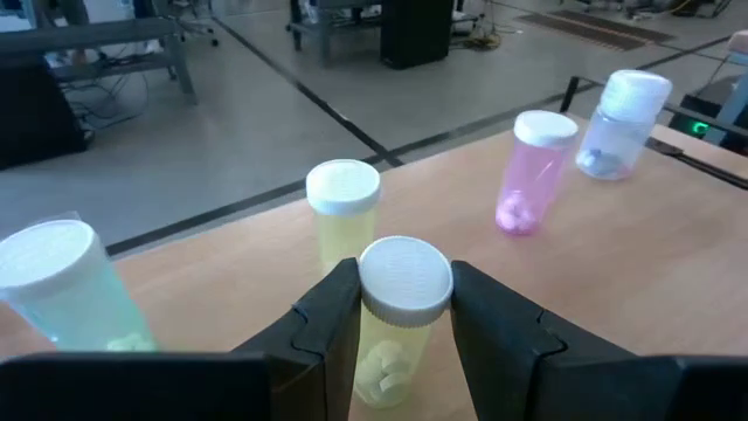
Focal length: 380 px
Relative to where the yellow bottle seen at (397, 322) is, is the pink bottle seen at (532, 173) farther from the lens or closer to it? farther
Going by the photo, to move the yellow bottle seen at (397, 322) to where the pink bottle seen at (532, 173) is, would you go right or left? right
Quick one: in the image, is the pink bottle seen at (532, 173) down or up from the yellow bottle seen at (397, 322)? up
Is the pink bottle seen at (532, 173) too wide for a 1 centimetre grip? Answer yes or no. yes
